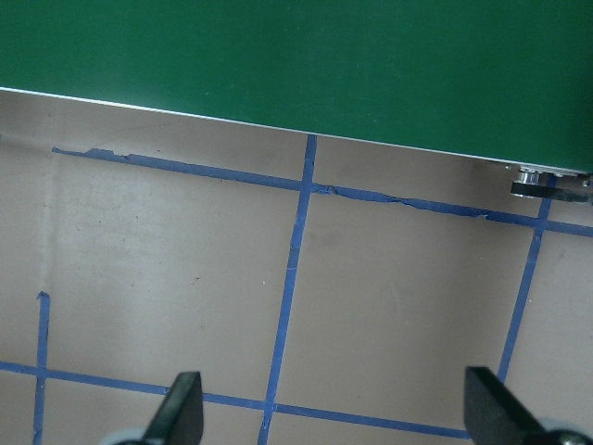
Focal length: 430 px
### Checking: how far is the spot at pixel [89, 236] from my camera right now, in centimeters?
The spot at pixel [89, 236] sits 43.6 cm from the camera.

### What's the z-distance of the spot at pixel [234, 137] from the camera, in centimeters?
The depth of the spot at pixel [234, 137] is 41.9 cm.

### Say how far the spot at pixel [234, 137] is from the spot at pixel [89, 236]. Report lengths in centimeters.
The real-world distance between the spot at pixel [234, 137] and the spot at pixel [89, 236] is approximately 17.9 cm.

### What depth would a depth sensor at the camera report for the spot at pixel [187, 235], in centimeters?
The scene depth at the spot at pixel [187, 235] is 43.6 cm.

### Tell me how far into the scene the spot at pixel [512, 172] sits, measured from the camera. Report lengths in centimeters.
As far as I can tell, the spot at pixel [512, 172] is 42.4 cm from the camera.

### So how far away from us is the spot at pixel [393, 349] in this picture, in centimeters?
Relative to the camera, the spot at pixel [393, 349] sits at a depth of 45.6 cm.

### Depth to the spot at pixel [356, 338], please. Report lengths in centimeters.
As far as I can tell, the spot at pixel [356, 338] is 45.4 cm from the camera.

